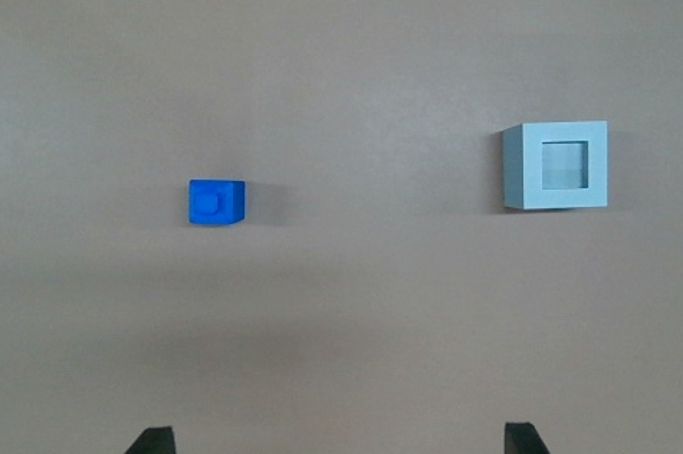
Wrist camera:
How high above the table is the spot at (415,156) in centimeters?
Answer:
0.0 centimeters.
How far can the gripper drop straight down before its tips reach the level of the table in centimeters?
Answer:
50.4 centimeters.
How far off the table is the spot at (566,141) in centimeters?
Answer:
8.0 centimeters.
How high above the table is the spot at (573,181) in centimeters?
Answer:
7.8 centimeters.
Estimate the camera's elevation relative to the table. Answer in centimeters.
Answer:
65.5 centimeters.
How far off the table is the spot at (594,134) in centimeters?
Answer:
8.0 centimeters.
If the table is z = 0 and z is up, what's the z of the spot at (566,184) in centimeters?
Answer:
7.8 centimeters.
